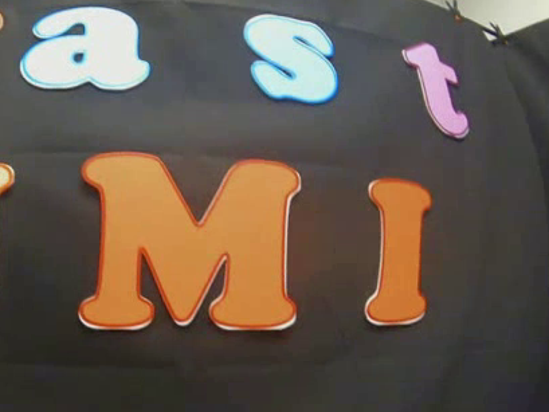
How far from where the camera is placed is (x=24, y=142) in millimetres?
608

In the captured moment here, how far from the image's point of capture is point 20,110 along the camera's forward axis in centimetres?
62.5

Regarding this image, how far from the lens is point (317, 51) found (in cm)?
86.0

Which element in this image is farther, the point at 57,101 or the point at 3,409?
the point at 57,101

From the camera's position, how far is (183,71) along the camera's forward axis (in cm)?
74.1

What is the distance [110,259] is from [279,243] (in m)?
0.268

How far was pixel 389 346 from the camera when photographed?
733 mm

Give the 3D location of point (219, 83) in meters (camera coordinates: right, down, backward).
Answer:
(-0.080, -0.248, -0.752)

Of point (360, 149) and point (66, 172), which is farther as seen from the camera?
point (360, 149)

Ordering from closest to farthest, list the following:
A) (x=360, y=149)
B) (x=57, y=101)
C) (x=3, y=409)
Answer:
(x=3, y=409) → (x=57, y=101) → (x=360, y=149)

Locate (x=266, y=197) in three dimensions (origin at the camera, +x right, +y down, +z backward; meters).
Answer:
(-0.012, -0.014, -0.694)

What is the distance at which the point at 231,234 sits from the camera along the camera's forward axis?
2.189 ft

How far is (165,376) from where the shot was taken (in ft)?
1.974

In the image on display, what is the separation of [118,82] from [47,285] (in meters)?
0.417

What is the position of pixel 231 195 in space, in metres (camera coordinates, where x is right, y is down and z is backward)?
(-0.067, -0.018, -0.680)

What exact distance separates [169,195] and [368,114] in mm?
446

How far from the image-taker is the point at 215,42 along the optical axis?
790mm

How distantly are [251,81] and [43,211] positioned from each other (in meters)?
0.457

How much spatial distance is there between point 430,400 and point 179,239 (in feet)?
2.012

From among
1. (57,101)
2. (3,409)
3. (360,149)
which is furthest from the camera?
(360,149)

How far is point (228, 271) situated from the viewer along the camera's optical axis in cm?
65.4

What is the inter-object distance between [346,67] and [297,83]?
14.8 cm

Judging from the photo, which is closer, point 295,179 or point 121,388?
point 121,388
